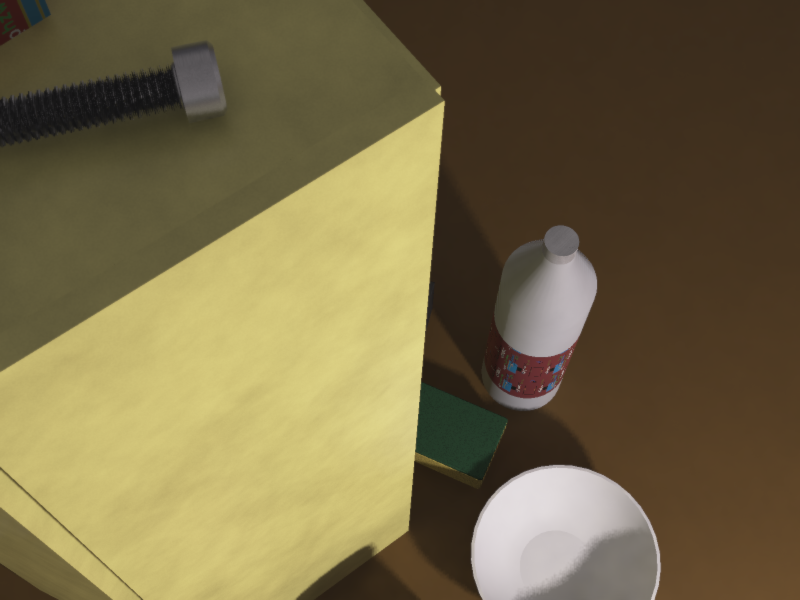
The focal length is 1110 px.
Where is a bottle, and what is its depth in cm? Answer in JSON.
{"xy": [537, 319], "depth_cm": 100.3}
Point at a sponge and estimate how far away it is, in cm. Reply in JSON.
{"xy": [456, 436], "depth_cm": 116.0}
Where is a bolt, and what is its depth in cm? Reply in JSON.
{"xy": [119, 98], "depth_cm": 44.1}
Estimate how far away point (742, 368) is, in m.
1.240
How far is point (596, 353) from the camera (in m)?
1.245
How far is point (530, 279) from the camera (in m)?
0.987
